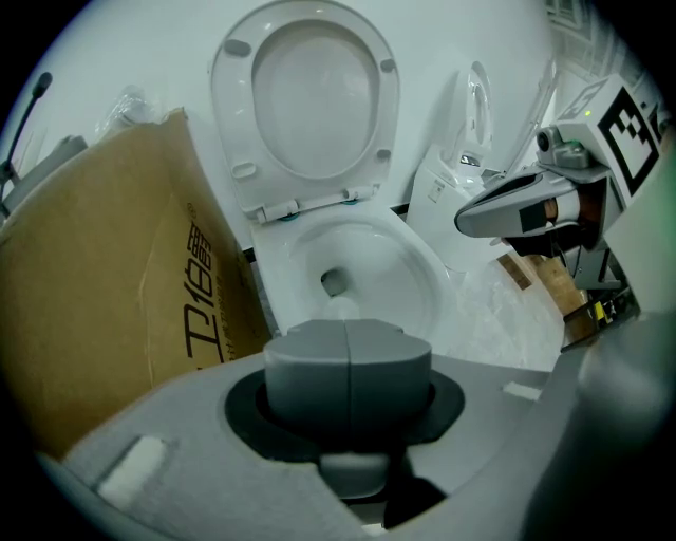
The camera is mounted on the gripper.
Tell me: the surface at (x=473, y=234) or the surface at (x=295, y=149), which is nearer the camera?
Answer: The surface at (x=473, y=234).
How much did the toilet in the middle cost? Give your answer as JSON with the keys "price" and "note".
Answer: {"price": null, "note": "The photo doesn't show what the toilet cost, so I can't tell."}
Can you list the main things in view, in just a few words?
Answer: Toilets, a cardboard box, robot grippers, a white wall
Give me the depth of the bowl at pixel (x=417, y=268). Measure in mm. Roughly is fine.
Answer: 350 mm.
Would the surface at (x=209, y=266) be more than 200 mm from the camera in this shot?
Answer: Yes.
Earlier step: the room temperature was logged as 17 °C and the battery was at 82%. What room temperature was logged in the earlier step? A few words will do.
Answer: 17 °C
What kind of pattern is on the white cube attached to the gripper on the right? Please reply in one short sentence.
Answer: It has a black-and-white square marker pattern made of blocky shapes.
